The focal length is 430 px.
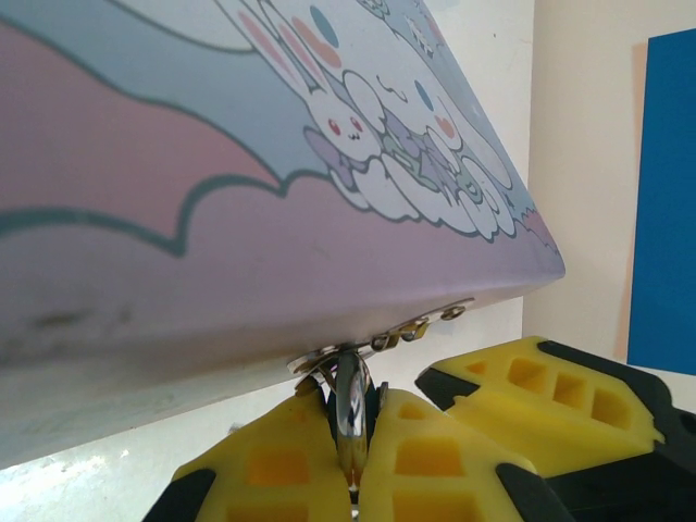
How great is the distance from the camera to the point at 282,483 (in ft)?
0.202

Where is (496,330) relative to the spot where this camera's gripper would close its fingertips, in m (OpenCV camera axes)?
(0.172, 0.047, 0.408)

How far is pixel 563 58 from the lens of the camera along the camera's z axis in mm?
583

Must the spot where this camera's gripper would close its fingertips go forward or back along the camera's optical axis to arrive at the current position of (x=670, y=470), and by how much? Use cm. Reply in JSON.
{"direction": "forward", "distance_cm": 2.3}

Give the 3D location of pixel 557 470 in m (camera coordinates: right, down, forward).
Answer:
(0.068, 0.068, 0.138)

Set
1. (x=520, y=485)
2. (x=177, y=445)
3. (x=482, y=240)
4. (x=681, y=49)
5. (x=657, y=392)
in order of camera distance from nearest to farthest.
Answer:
(x=520, y=485), (x=482, y=240), (x=657, y=392), (x=177, y=445), (x=681, y=49)

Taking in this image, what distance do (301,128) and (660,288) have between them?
2.057 ft

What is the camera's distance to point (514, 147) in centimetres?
51.9

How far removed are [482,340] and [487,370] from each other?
1.137 feet

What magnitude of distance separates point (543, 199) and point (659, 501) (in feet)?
1.782

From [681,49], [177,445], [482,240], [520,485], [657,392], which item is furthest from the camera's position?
[681,49]

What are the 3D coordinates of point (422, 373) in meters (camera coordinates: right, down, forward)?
(0.025, 0.038, 0.143)

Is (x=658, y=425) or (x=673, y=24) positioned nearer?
(x=658, y=425)

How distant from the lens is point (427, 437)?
7.2 centimetres

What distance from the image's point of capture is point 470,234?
0.100 m

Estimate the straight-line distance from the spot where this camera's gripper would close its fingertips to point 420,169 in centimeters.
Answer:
5.8

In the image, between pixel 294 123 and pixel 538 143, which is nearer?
pixel 294 123

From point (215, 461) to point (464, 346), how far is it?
0.387 m

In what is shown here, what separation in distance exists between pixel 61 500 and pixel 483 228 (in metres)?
0.154

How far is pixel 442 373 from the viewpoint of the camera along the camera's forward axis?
0.449 feet

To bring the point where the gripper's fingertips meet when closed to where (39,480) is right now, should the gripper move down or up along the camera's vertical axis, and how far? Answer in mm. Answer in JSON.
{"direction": "down", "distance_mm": 33}

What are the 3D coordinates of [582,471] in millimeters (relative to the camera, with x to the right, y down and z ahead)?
(73, 66, 132)

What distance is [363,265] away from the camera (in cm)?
6.6

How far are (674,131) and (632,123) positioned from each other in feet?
0.153

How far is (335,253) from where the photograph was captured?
2.48 inches

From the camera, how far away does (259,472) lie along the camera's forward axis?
0.214 feet

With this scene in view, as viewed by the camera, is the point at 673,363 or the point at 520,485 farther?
the point at 673,363
